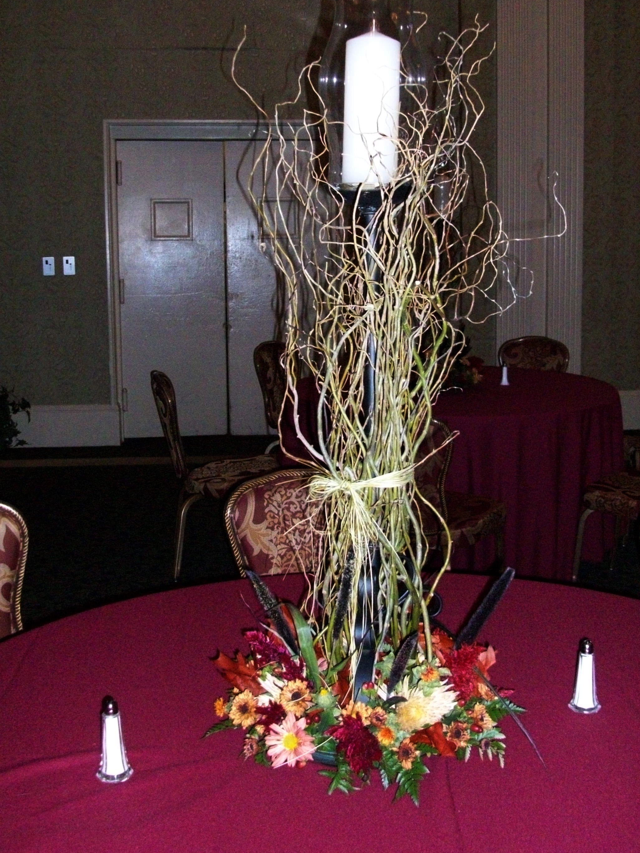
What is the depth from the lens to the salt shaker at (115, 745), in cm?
131.5
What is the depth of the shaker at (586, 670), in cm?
150.5
